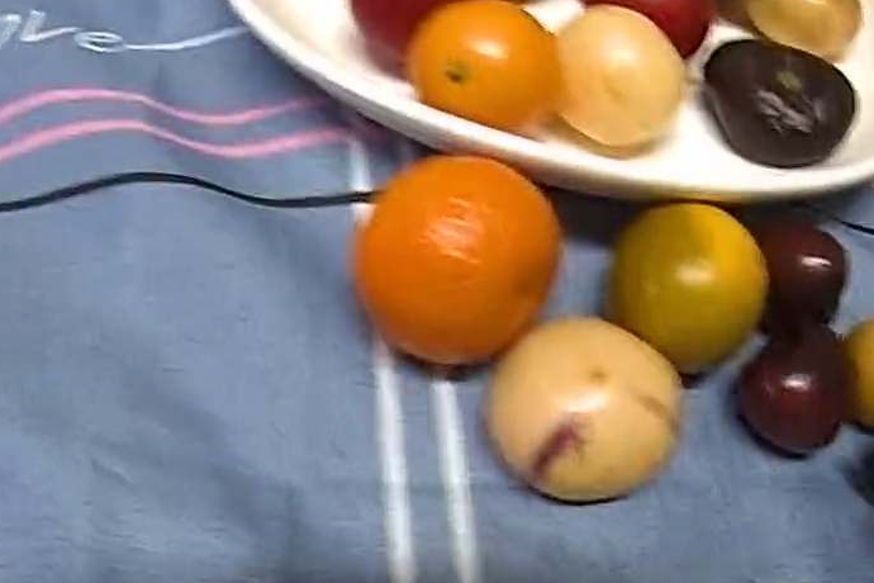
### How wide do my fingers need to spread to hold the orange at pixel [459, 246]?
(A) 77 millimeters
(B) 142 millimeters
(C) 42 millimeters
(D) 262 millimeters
(C)

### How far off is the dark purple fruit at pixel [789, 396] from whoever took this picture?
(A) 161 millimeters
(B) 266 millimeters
(A)

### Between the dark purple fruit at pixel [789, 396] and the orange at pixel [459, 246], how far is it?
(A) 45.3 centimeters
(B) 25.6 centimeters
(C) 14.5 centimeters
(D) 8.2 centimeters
(D)

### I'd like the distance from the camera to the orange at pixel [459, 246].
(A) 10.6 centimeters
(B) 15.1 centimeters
(B)

